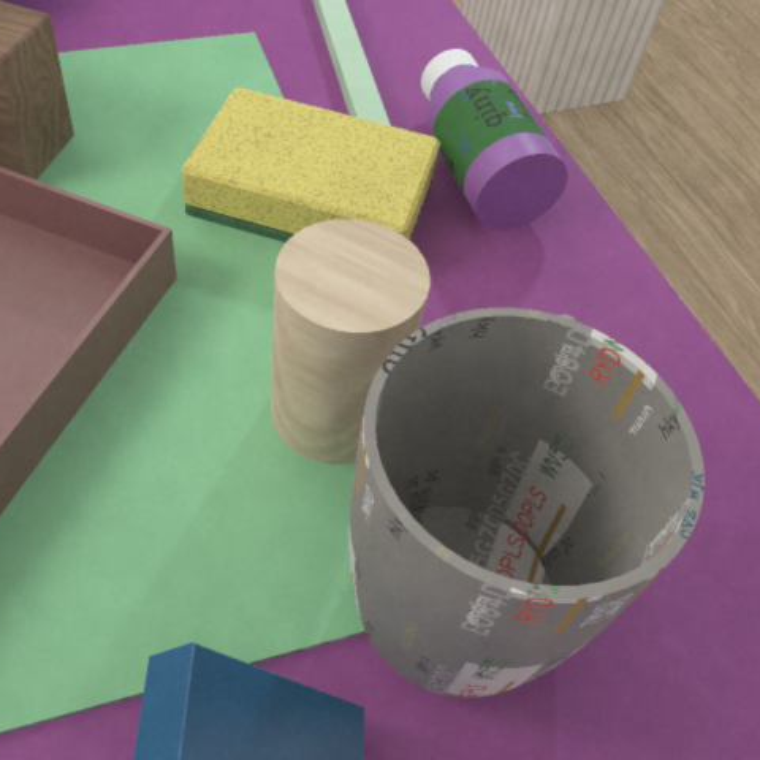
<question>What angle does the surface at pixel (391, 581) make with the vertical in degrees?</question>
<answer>2</answer>
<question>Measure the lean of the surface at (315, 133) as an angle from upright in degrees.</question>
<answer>90</answer>
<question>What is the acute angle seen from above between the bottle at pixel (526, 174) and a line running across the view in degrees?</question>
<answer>71</answer>
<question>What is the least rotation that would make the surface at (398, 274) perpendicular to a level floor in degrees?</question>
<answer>90</answer>
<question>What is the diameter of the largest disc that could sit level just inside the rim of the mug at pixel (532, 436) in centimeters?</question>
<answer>8.1</answer>
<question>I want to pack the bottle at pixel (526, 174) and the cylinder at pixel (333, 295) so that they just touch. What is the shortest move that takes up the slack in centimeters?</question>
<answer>9.9</answer>
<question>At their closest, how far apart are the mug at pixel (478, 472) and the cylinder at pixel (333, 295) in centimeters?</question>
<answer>1.9</answer>
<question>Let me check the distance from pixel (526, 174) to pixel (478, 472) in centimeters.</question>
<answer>15.8</answer>
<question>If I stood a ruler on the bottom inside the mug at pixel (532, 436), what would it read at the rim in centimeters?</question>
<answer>9.9</answer>
